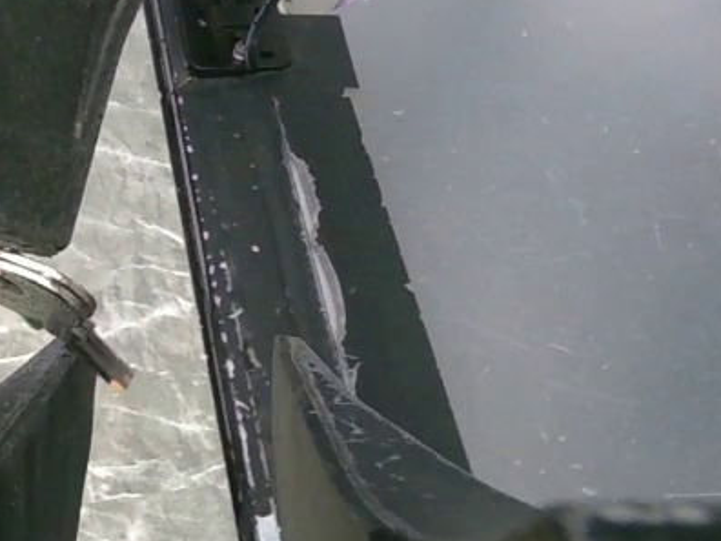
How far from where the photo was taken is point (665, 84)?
61.9cm

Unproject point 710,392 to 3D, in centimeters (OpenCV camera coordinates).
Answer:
(19.9, 7.1, 49.9)

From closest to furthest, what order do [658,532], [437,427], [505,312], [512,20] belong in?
1. [658,532]
2. [437,427]
3. [505,312]
4. [512,20]

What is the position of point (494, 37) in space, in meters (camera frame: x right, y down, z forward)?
(0.093, -0.169, 0.592)

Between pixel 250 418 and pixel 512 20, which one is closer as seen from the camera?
pixel 250 418

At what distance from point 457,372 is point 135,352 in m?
0.18

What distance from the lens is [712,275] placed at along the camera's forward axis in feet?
1.78

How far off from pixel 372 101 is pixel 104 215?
0.645 ft

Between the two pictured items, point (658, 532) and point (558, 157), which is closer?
point (658, 532)

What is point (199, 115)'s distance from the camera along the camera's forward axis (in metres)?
0.49

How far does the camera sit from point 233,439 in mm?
403

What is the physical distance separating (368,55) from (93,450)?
32.5 cm

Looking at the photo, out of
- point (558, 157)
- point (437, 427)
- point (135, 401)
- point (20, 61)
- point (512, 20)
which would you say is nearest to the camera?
point (20, 61)

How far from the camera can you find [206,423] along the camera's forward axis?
0.40 meters

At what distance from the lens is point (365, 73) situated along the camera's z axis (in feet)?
1.77

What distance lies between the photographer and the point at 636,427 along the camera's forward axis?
47.3 centimetres

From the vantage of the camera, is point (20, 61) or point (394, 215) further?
point (394, 215)

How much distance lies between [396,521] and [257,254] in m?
0.39

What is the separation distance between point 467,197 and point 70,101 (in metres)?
0.44

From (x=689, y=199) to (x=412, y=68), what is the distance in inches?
8.00

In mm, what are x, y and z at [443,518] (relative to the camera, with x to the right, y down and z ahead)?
(7, 22, 71)

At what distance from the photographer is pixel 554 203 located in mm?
534

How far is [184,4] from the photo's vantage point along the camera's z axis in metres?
0.52
